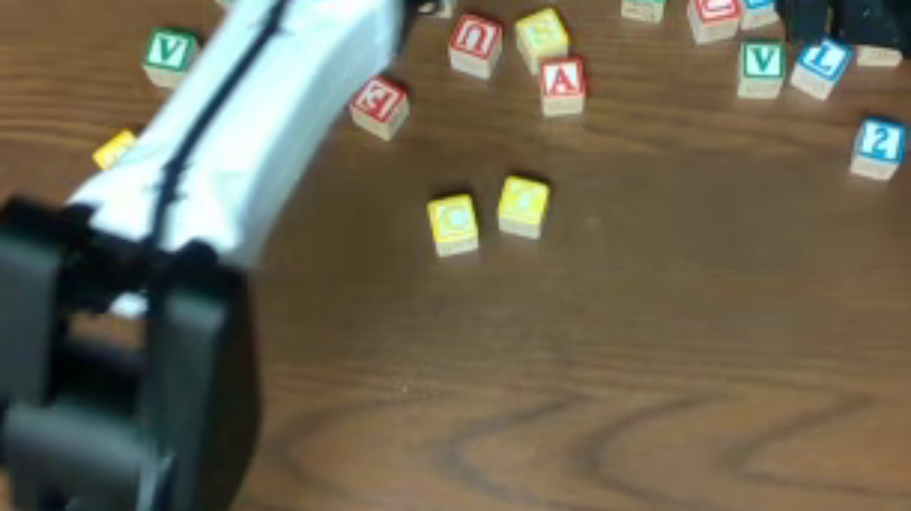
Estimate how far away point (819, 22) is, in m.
0.73
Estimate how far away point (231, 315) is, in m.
0.47
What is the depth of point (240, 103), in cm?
52.8
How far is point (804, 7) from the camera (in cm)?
73.2
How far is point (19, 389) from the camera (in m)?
0.49
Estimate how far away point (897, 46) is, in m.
0.72
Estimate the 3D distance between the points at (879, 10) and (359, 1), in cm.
28.9
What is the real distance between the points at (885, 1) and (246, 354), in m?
0.39
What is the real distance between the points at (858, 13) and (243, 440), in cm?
38.6
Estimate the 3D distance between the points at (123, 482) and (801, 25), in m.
0.43
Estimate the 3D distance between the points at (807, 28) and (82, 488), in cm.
43.9
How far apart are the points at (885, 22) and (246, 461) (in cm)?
39.7
